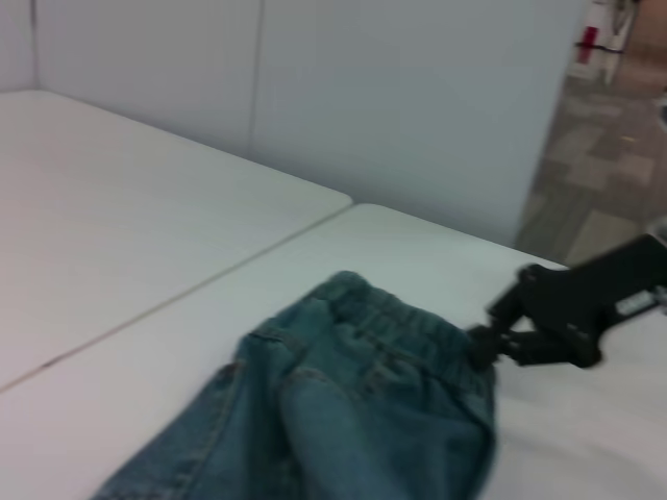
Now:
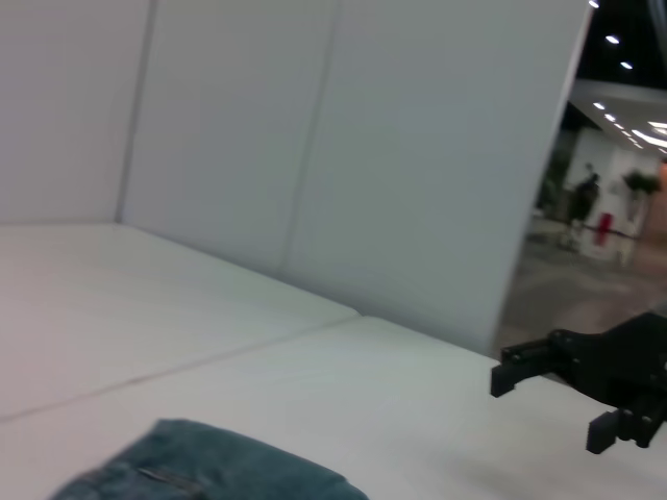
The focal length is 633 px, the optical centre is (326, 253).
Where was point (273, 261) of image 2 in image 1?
[237, 136]
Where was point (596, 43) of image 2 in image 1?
out of view
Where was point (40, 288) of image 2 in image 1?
out of view
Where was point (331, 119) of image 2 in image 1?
out of view
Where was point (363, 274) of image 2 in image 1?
[353, 148]
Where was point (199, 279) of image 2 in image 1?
[145, 171]
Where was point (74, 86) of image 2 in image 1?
out of view
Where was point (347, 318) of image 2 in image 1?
[339, 209]
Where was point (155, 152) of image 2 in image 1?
out of view
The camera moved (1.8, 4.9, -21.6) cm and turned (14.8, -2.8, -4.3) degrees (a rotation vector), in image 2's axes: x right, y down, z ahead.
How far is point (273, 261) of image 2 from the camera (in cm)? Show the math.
Match in image 1: (237, 136)
Lens distortion: small
Corrected for the turn = (237, 136) rotated by (-14.8, 2.8, 4.3) degrees = (272, 296)
Parallax in y = 296 - 261 = 35 px
Pixels from centre = 296 - 253 = 43 px
Depth = (focal length * move down - pixels from centre * move ahead) / parallax = (633 * 4.9 - 43 * (-21.6)) / 35 = (3101.7 - (-928.8)) / 35 = 4030.5 / 35 = 115.2 cm
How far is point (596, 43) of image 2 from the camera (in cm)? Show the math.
Match in image 1: out of view, so can't triangulate
Depth ~ 435.7 cm
